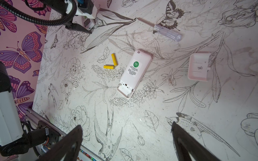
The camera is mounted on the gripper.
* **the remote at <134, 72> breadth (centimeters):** 5.2
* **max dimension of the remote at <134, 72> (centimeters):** 13.0
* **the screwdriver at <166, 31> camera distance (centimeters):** 22.9
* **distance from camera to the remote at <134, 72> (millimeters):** 249
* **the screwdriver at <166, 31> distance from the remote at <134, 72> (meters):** 0.125
